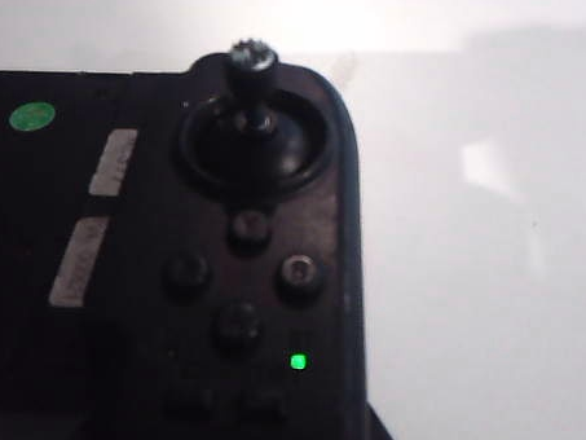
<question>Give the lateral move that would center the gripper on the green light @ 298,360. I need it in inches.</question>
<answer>Right: 0.4 inches</answer>
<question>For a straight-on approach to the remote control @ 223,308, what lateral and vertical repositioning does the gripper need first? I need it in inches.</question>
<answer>Left: 0.0 inches, up: 0.7 inches</answer>
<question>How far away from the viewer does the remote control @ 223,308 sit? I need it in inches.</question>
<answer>Around 3.5 inches</answer>
